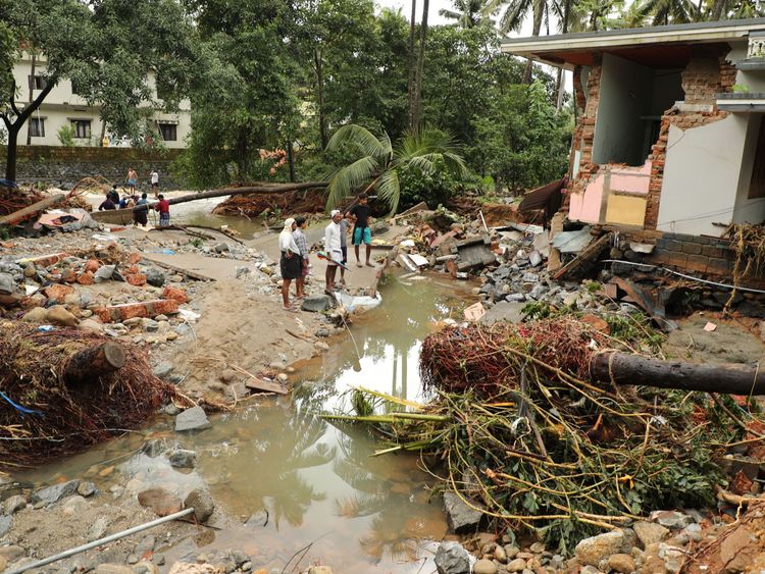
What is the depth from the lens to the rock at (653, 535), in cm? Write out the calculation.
Edges: (634, 532), (669, 532)
Physical size across the view ≈ 23.7 cm
Size in pixels = 669 - 634 = 35 px
Focal length ≈ 590 px
Distance = focal length * physical size / size in pixels = 590 * 23.7 / 35 = 399.5 cm
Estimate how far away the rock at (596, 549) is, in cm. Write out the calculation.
Edges: (574, 556), (624, 541)
Physical size across the view ≈ 34.3 cm
Size in pixels = sqrt((624 - 574)^2 + (556 - 541)^2) = 52 px
Distance = focal length * physical size / size in pixels = 590 * 34.3 / 52 = 389.2 cm
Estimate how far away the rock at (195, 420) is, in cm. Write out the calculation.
Edges: (174, 423), (211, 423)
Physical size across the view ≈ 39.1 cm
Size in pixels = 211 - 174 = 37 px
Distance = focal length * physical size / size in pixels = 590 * 39.1 / 37 = 623.5 cm
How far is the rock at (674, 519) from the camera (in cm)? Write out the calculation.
Edges: (649, 519), (693, 519)
Physical size across the view ≈ 30.8 cm
Size in pixels = 693 - 649 = 44 px
Distance = focal length * physical size / size in pixels = 590 * 30.8 / 44 = 413.0 cm
